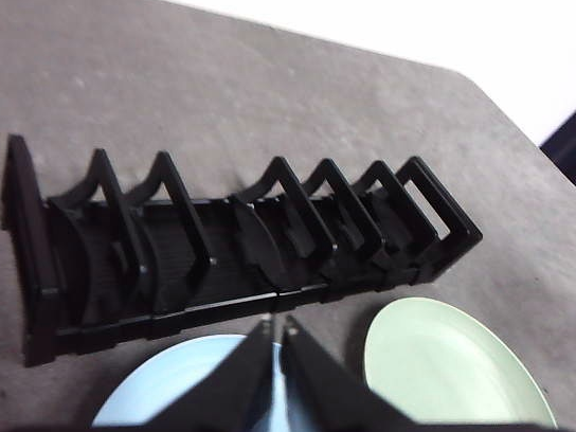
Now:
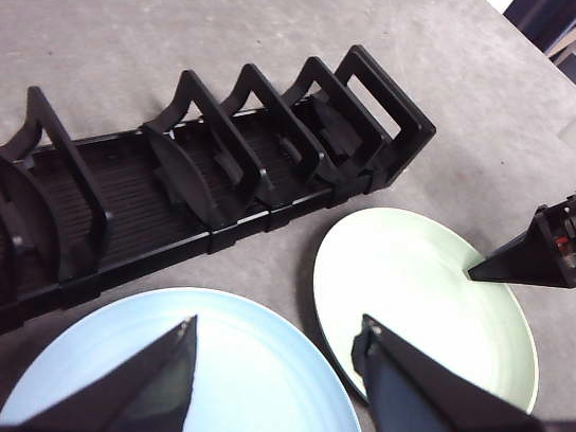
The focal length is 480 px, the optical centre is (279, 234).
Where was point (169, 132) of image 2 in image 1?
[251, 205]
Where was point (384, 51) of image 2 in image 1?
[433, 165]
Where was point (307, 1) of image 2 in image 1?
[369, 115]
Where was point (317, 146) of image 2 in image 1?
[380, 233]
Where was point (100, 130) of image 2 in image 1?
[193, 195]
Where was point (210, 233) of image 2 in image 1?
[277, 294]
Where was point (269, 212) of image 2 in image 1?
[328, 285]
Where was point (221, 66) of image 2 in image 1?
[294, 158]
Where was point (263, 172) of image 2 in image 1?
[335, 247]
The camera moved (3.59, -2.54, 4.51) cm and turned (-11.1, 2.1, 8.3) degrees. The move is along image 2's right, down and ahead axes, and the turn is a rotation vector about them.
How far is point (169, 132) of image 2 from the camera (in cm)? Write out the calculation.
Same point in image 1: (251, 205)
Lens distortion: small
With the camera's turn undone = (251, 205) rotated by (11.1, -2.1, -8.3) degrees = (221, 115)
Shift in x = 221 − 169 = 52 px
Pixels from centre = 221 − 279 = -58 px
Depth = (focal length × move right − pixels from centre × move ahead) / shift = (480 × 3.59 − (-58) × 4.51) / 52 = (1723.2 − (-261.58)) / 52 = 1984.78 / 52 = 38.2 cm
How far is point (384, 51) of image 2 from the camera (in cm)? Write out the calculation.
Same point in image 1: (433, 165)
Lens distortion: small
With the camera's turn undone = (433, 165) rotated by (11.1, -2.1, -8.3) degrees = (402, 46)
Shift in x = 402 − 384 = 18 px
Pixels from centre = 402 − 279 = 123 px
Depth = (focal length × move right − pixels from centre × move ahead) / shift = (480 × 3.59 − 123 × 4.51) / 18 = (1723.2 − 554.73) / 18 = 1168.47 / 18 = 64.9 cm
